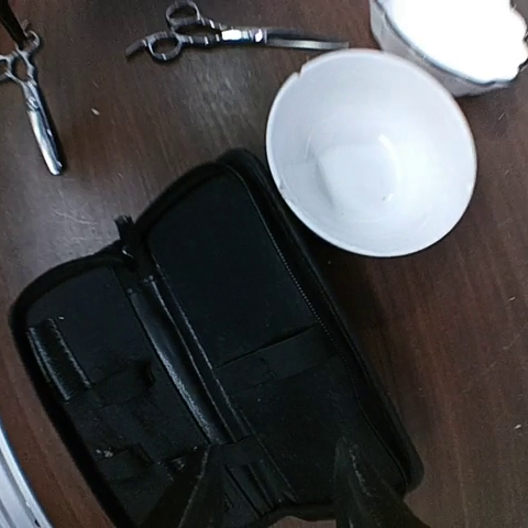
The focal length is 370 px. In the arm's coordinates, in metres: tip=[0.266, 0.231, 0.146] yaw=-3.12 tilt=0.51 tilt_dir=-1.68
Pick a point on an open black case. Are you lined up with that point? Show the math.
Open black case: pixel (202, 362)
Spot straight below the gripper: (264, 377)
Offset right in the picture ≈ -0.037 m
Offset up in the picture ≈ 0.006 m
Picture right, in the arm's axes = (cos(yaw), sin(yaw)) = (cos(-3.12), sin(-3.12)) = (-1.000, -0.022)
Picture up, in the arm's axes = (-sin(yaw), cos(yaw)) = (0.022, -1.000)
Move = offset right * picture right + offset up * picture up = -0.037 * (-1.000, -0.022) + 0.006 * (0.022, -1.000) = (0.037, -0.005) m
Goal = tip + move = (0.266, 0.231) + (0.037, -0.005) = (0.303, 0.226) m
Distance to move = sqrt(0.037^2 + (-0.005)^2) = 0.037 m
Lined up (within 0.02 m)? 0.037 >= 0.02, so no
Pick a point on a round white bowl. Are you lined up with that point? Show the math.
Round white bowl: pixel (373, 149)
Spot straight below the gripper: (264, 377)
Offset right in the picture ≈ 0.074 m
Offset up in the picture ≈ 0.139 m
Picture right, in the arm's axes = (cos(yaw), sin(yaw)) = (cos(-3.12), sin(-3.12)) = (-1.000, -0.022)
Picture up, in the arm's axes = (-sin(yaw), cos(yaw)) = (0.022, -1.000)
Move = offset right * picture right + offset up * picture up = 0.074 * (-1.000, -0.022) + 0.139 * (0.022, -1.000) = (-0.071, -0.141) m
Goal = tip + move = (0.266, 0.231) + (-0.071, -0.141) = (0.195, 0.090) m
Distance to move = sqrt((-0.071)^2 + (-0.141)^2) = 0.158 m
Lined up (within 0.02 m)? 0.158 >= 0.02, so no
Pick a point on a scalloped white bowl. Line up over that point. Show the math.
Scalloped white bowl: pixel (453, 39)
Spot straight below the gripper: (264, 377)
Offset right in the picture ≈ 0.142 m
Offset up in the picture ≈ 0.227 m
Picture right, in the arm's axes = (cos(yaw), sin(yaw)) = (cos(-3.12), sin(-3.12)) = (-1.000, -0.022)
Picture up, in the arm's axes = (-sin(yaw), cos(yaw)) = (0.022, -1.000)
Move = offset right * picture right + offset up * picture up = 0.142 * (-1.000, -0.022) + 0.227 * (0.022, -1.000) = (-0.137, -0.230) m
Goal = tip + move = (0.266, 0.231) + (-0.137, -0.230) = (0.129, 0.001) m
Distance to move = sqrt((-0.137)^2 + (-0.230)^2) = 0.268 m
Lined up already (within 0.02 m)? 0.268 >= 0.02, so no
